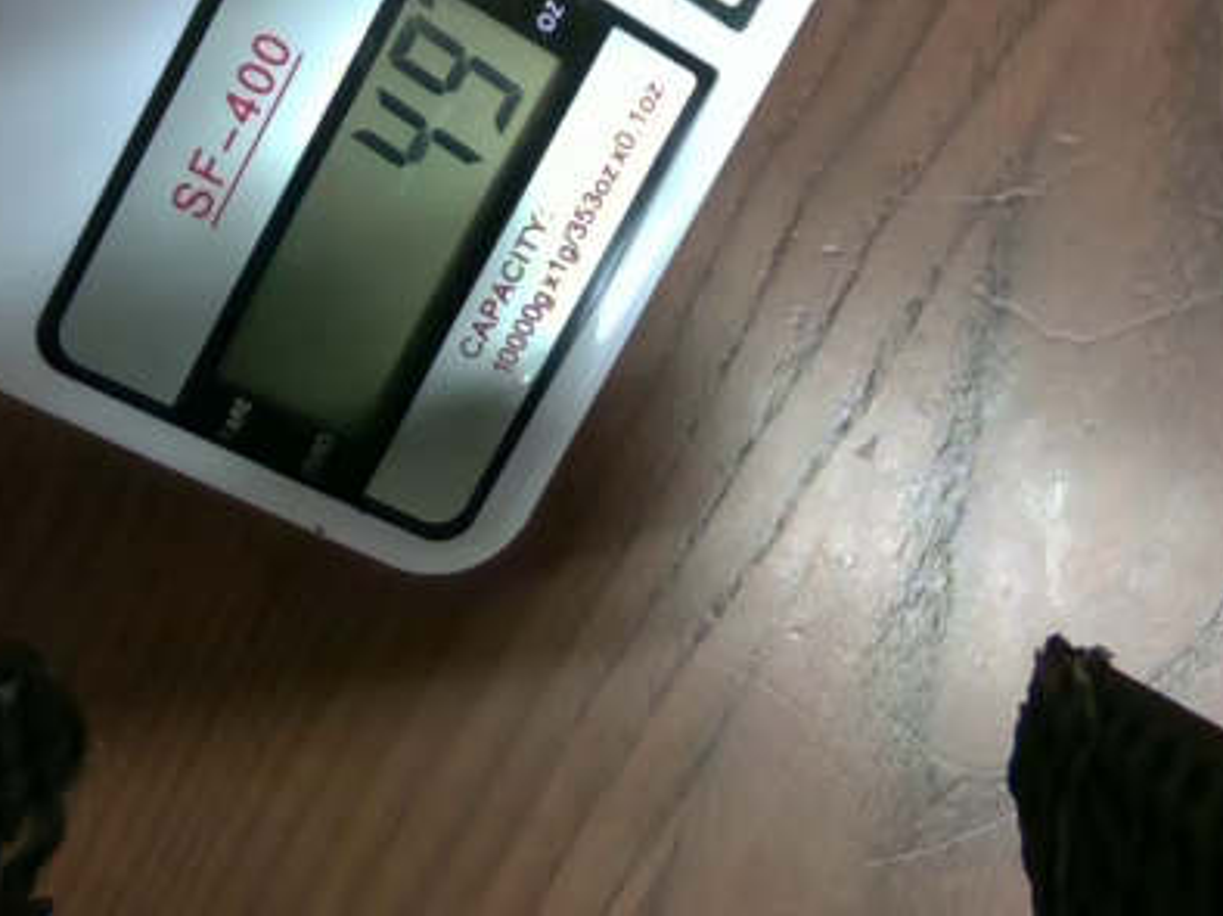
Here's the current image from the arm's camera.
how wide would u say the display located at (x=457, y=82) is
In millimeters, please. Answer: 19mm.
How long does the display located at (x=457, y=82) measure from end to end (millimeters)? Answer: 53mm.
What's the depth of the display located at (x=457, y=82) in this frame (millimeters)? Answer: 121mm.
